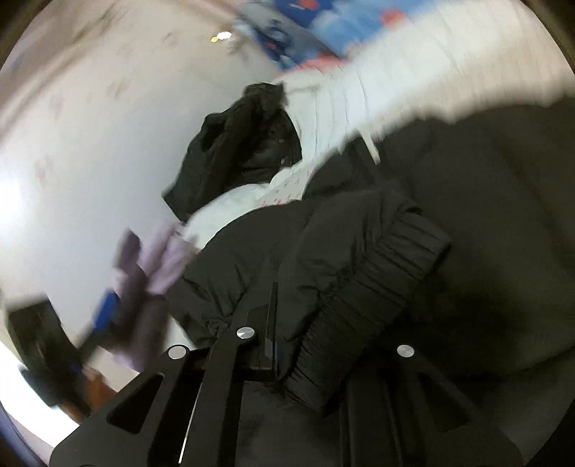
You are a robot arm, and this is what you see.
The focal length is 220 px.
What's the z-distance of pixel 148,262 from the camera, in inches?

The depth is 15 inches.

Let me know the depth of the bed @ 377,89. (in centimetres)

Somewhere near 39 centimetres.

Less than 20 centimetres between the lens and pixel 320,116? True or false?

false

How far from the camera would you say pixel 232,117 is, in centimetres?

Roughly 49 centimetres.

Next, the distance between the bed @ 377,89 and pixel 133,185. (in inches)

It's about 33 inches.

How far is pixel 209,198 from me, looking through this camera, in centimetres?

Close to 62 centimetres.

